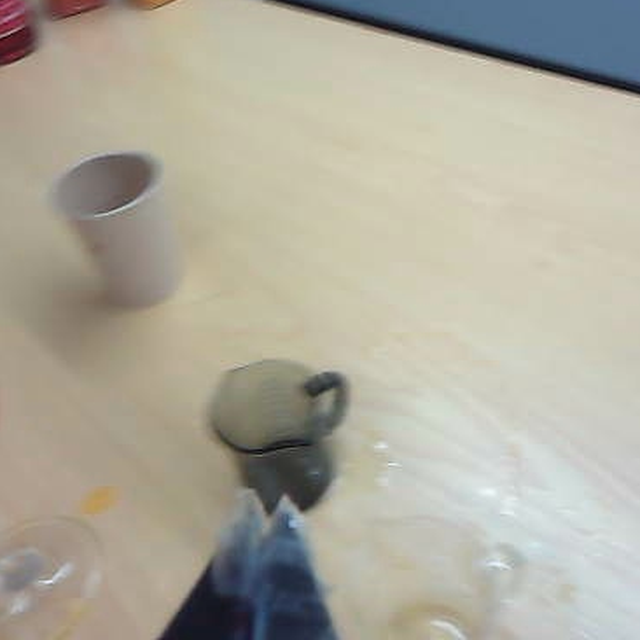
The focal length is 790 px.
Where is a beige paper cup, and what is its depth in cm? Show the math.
Pixel: (109, 194)
Opposite edges: (101, 156), (132, 305)
Span in pixels = √((132 - 101)² + (305 - 156)²) = 152 px
Real span ≈ 10.6 cm
Depth = focal length × real span / span in pixels = 790 × 10.6 / 152 = 55.1 cm
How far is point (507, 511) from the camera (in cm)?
40.6
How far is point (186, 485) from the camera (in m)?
0.445
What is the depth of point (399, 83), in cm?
76.9
